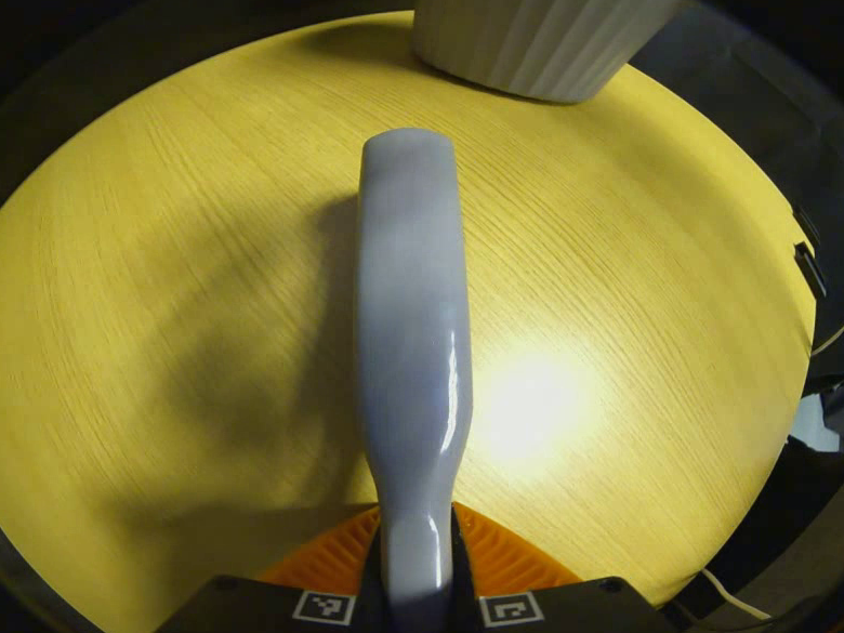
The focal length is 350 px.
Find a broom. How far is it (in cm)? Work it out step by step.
Pixel: (410, 345)
Endpoints: (363, 430), (469, 427)
Size in pixels = √((469 − 363)² + (430 − 427)²) = 106 px
Real size ≈ 3.1 cm
Depth = focal length × real size ÷ size in pixels = 350 × 3.1 ÷ 106 = 10.2 cm
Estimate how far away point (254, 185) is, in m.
0.142
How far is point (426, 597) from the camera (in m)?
0.076
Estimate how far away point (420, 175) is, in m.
0.101
